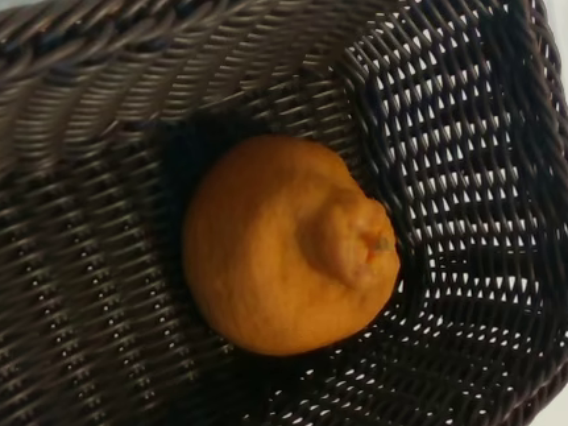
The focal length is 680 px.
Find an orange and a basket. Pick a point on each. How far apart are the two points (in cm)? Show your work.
Orange: pixel (289, 244), depth ≈ 18.3 cm
Basket: pixel (92, 25), depth ≈ 13.1 cm
Gap in the image plane ≈ 5.8 cm
Depth gap = 18.3 − 13.1 = 5.2 cm
Straight-line distance = √(gap in the image plane² + depth gap²) = √(5.8² + 5.2²) = 7.8 cm
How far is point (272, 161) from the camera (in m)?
0.19
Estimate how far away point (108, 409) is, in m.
0.19
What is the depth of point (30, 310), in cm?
17.9
